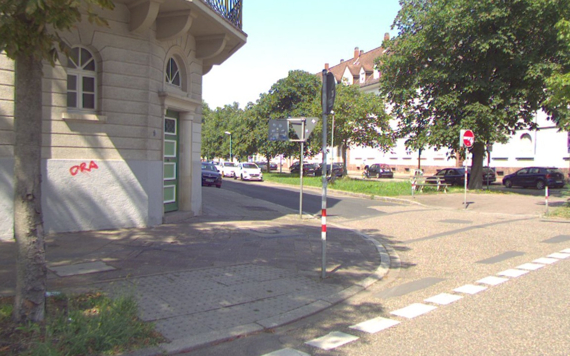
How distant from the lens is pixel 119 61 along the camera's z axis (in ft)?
30.2

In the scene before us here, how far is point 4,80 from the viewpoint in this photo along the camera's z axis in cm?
745

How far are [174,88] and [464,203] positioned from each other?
13.5 metres

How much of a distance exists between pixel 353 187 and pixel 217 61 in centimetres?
1566

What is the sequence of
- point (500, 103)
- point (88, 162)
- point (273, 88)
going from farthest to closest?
point (273, 88) > point (500, 103) > point (88, 162)

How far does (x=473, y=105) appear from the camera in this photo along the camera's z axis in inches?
1005

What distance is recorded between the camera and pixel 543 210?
1734cm

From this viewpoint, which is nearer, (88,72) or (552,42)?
(88,72)

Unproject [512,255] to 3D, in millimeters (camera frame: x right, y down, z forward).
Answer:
(3768, 1245, 8855)

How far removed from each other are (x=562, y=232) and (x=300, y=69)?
3407 centimetres

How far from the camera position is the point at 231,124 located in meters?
59.5

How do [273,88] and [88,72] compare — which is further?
[273,88]

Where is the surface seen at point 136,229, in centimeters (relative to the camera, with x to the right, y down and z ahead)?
(-288, 96, 928)

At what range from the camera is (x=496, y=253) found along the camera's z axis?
30.1 feet

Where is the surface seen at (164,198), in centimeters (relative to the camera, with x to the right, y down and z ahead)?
(-260, 42, 1037)

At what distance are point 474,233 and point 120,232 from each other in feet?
25.3

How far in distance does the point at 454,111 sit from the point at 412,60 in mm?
3705

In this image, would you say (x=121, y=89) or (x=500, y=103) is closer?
(x=121, y=89)

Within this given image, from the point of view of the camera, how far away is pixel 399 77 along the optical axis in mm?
28246

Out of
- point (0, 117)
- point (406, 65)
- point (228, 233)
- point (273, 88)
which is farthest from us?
point (273, 88)

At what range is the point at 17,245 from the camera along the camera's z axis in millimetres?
7261

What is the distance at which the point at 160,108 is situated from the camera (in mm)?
10158

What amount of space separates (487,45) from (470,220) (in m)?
11.8
